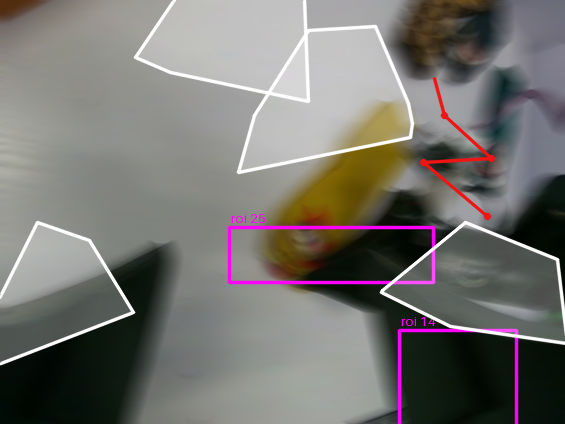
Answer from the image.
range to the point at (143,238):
25.3 cm
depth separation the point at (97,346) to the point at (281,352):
23.9 cm
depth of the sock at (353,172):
38.3 cm
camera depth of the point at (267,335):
32.2 cm
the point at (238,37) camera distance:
30.4 cm
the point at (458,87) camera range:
56.2 cm
